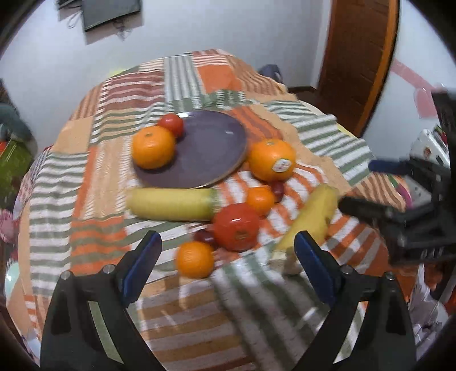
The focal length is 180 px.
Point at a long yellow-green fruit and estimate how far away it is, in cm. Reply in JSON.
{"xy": [157, 204], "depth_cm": 18.2}
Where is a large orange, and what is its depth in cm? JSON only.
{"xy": [154, 143], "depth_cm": 22.2}
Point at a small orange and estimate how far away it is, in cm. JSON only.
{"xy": [193, 256], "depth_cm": 13.8}
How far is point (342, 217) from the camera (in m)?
0.180
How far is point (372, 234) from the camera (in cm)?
15.9
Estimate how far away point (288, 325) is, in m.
0.103
